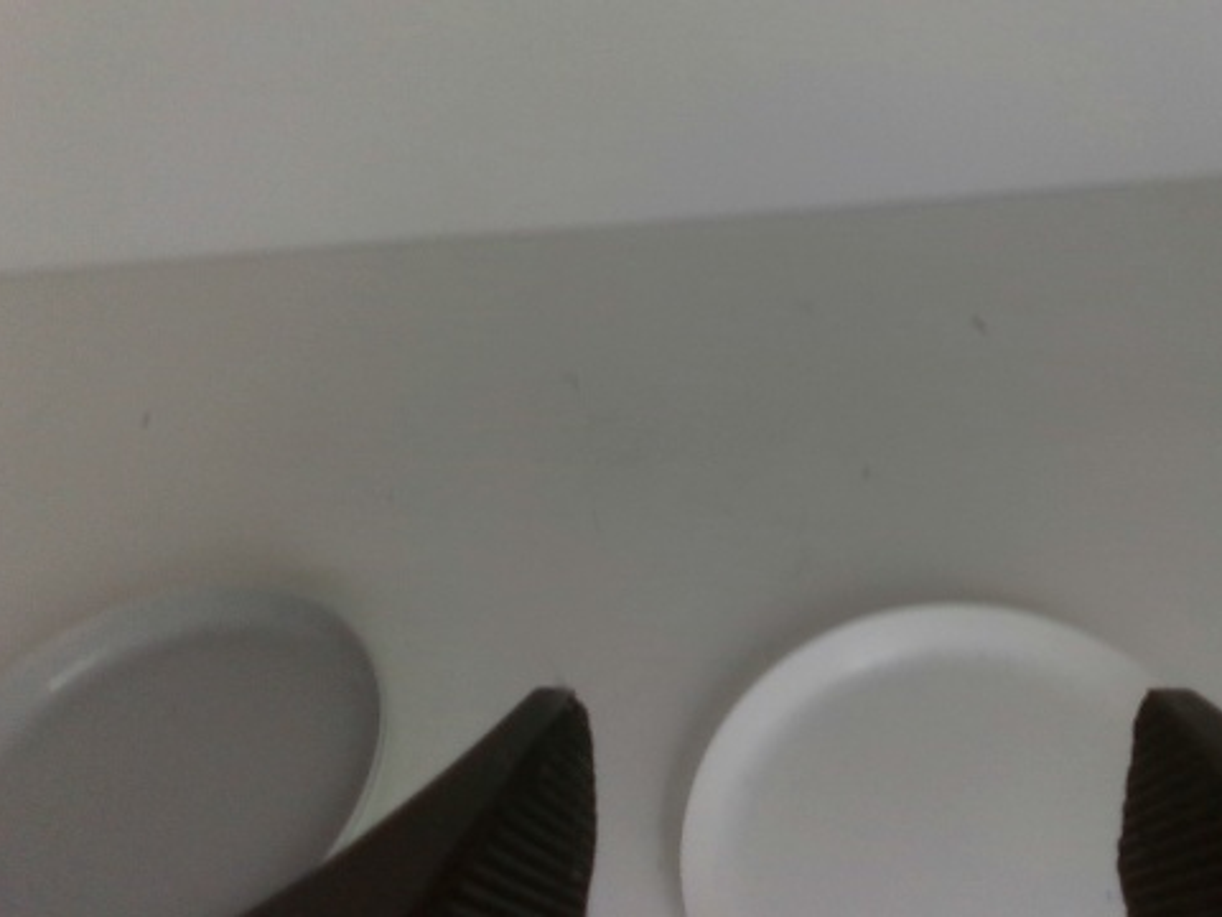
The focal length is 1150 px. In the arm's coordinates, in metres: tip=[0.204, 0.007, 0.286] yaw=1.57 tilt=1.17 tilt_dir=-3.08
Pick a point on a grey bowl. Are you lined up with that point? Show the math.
Grey bowl: pixel (161, 739)
Where the gripper would land if lowered straight down: below the picture
Offset right in the picture: about -0.293 m
Offset up in the picture: about 0.187 m
Picture right, in the arm's axes = (cos(yaw), sin(yaw)) = (cos(1.57), sin(1.57)) = (0.001, 1.000)
Picture up, in the arm's axes = (-sin(yaw), cos(yaw)) = (-1.000, 0.001)
Move = offset right * picture right + offset up * picture up = -0.293 * (0.001, 1.000) + 0.187 * (-1.000, 0.001) = (-0.187, -0.293) m
Goal = tip + move = (0.204, 0.007) + (-0.187, -0.293) = (0.017, -0.286) m
Length of the move = sqrt((-0.187)^2 + (-0.293)^2) = 0.348 m
Lined up (within 0.02 m)? 0.348 >= 0.02, so no
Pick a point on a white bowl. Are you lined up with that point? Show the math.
White bowl: pixel (905, 762)
Where the gripper would land if lowered straight down: below the picture
Offset right in the picture: about -0.007 m
Offset up in the picture: about 0.160 m
Picture right, in the arm's axes = (cos(yaw), sin(yaw)) = (cos(1.57), sin(1.57)) = (0.001, 1.000)
Picture up, in the arm's axes = (-sin(yaw), cos(yaw)) = (-1.000, 0.001)
Move = offset right * picture right + offset up * picture up = -0.007 * (0.001, 1.000) + 0.160 * (-1.000, 0.001) = (-0.160, -0.007) m
Goal = tip + move = (0.204, 0.007) + (-0.160, -0.007) = (0.044, 0.000) m
Length of the move = sqrt((-0.160)^2 + (-0.007)^2) = 0.160 m
Lined up (within 0.02 m)? 0.160 >= 0.02, so no
